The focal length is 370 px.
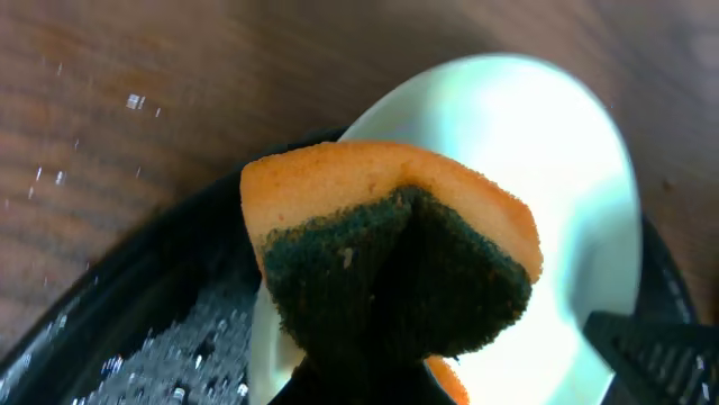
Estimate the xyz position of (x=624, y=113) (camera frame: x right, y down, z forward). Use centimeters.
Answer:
(16.3, -5.6, 22.6)

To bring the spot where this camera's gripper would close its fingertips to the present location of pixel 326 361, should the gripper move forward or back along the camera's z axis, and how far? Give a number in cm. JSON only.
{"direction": "back", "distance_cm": 3.1}

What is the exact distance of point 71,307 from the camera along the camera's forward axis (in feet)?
0.356

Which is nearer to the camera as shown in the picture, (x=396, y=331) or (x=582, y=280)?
(x=396, y=331)

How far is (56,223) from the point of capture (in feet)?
0.375

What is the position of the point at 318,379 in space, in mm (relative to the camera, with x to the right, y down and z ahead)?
(-7, 29, 61)

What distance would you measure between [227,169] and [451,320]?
10.1 cm

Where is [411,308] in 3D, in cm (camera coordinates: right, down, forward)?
(0.9, 1.9, 6.8)

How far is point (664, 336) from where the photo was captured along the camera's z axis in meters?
0.151

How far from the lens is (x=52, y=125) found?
0.376ft

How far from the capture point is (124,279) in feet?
0.371

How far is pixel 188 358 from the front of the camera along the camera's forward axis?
0.124m

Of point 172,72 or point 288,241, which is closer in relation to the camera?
point 288,241

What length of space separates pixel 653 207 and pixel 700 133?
7.8 centimetres

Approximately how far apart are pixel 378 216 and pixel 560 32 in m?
0.202

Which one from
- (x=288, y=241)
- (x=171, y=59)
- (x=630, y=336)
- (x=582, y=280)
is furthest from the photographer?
(x=582, y=280)

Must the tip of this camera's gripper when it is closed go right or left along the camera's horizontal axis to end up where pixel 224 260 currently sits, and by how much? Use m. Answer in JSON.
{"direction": "left", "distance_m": 0.047}

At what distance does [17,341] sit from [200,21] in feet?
0.391

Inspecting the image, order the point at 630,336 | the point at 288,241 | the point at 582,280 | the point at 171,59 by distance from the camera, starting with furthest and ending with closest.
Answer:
the point at 582,280, the point at 630,336, the point at 171,59, the point at 288,241

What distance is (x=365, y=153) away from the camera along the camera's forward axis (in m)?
0.074

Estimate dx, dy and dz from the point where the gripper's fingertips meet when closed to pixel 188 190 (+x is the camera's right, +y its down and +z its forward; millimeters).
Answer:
(-61, -38, 34)

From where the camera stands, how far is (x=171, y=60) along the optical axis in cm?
12.8

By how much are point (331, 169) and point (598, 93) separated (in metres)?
0.214

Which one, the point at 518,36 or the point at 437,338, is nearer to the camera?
the point at 437,338

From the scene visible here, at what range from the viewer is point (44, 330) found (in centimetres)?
10.7

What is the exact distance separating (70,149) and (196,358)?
0.080m

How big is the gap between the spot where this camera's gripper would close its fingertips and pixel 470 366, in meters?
0.098
